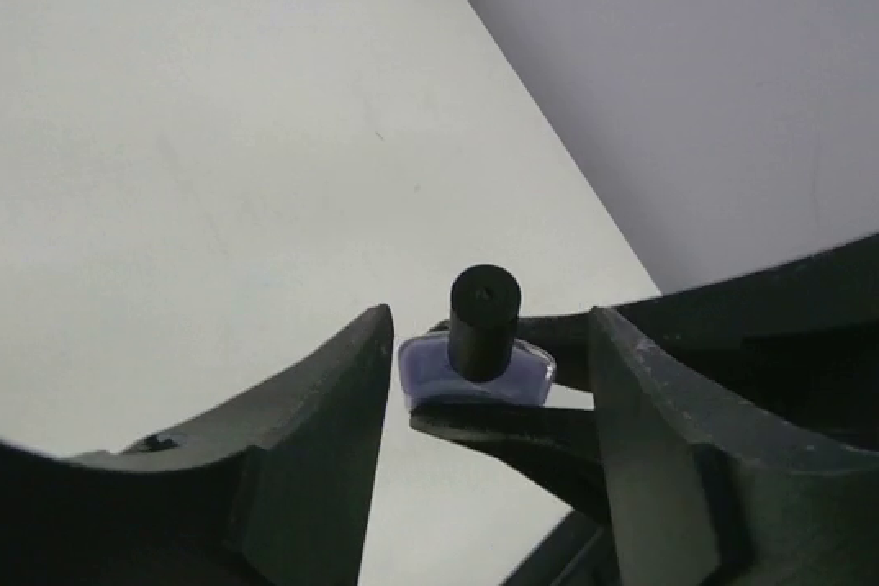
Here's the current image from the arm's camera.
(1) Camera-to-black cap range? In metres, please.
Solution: about 0.131 meters
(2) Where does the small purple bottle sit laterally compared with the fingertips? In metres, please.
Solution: 0.004 meters left
